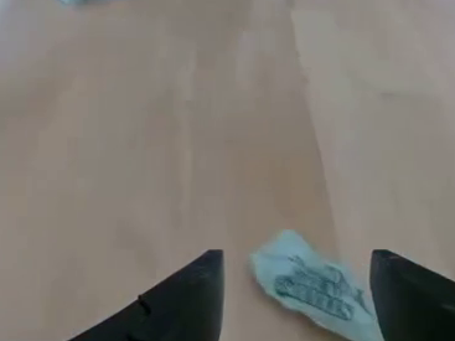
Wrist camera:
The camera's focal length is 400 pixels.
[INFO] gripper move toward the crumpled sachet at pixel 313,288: 0.011 metres right; 0.032 metres down; 0.036 metres forward
